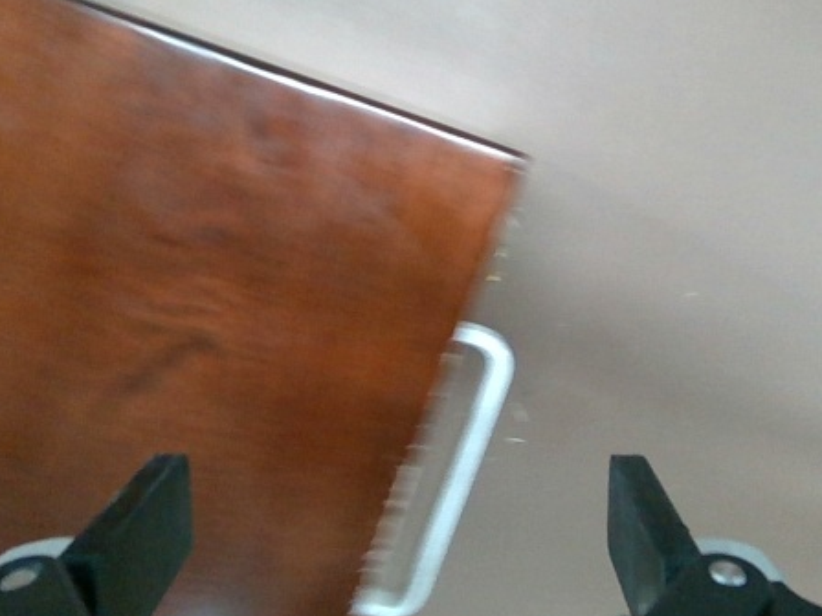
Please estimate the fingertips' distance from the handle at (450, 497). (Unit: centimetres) 39.4 centimeters
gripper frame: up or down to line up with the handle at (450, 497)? down
